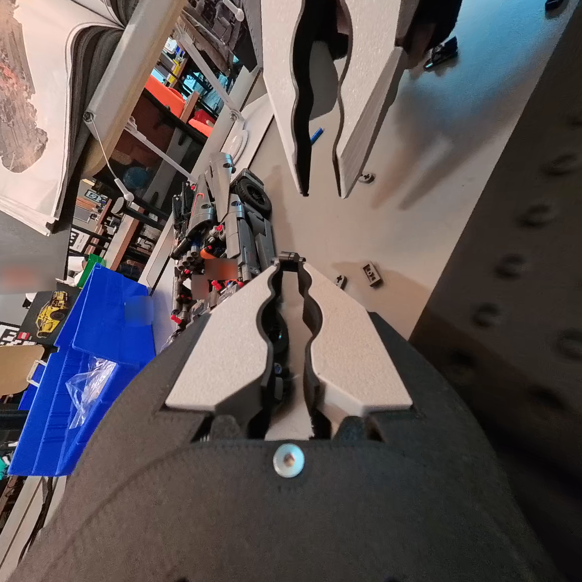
Query: Distance of the spot at pixel (125,139) from the lens?
Result: 106.4 cm, roughly.
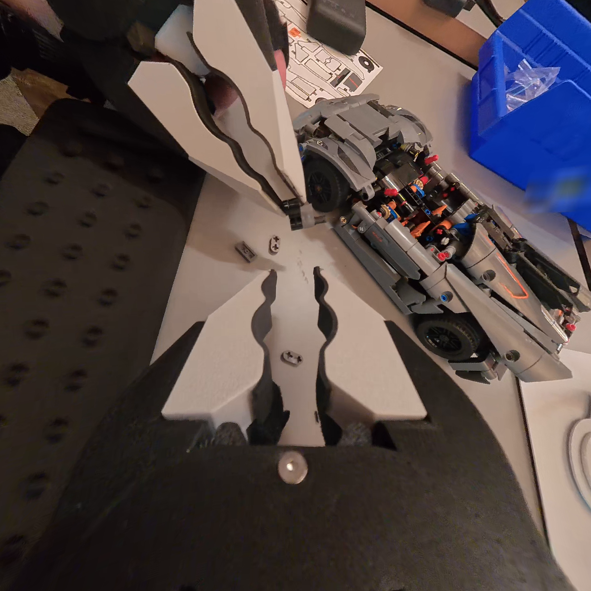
Query: Distance of the spot at pixel (237,274) from the lens?
Result: 18.7 cm, roughly.
